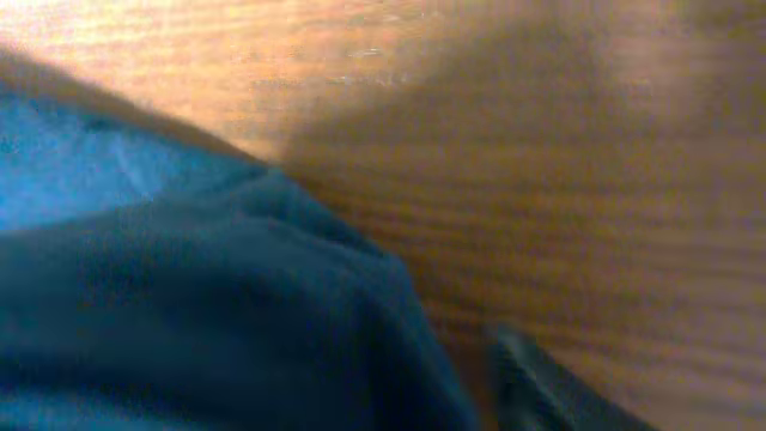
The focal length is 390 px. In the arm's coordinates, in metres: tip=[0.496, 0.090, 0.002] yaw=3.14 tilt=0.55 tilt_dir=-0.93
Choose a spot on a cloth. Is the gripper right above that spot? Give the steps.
Cloth: at (261, 335)
Spot straight below the gripper: (382, 353)
Offset right in the image: about -0.022 m
Offset up in the image: about 0.008 m
Image right, in the arm's axes = (cos(yaw), sin(yaw)) = (cos(3.14), sin(3.14)) = (-1.000, 0.002)
Image up, in the arm's axes = (-sin(yaw), cos(yaw)) = (-0.002, -1.000)
Move = offset right * image right + offset up * image up = -0.022 * (-1.000, 0.002) + 0.008 * (-0.002, -1.000) = (0.022, -0.008) m
Target = tip + move = (0.496, 0.090) + (0.022, -0.008) = (0.518, 0.082) m
Distance to move = sqrt(0.022^2 + (-0.008)^2) = 0.023 m
Lined up (within 0.02 m)? 0.023 >= 0.02, so no
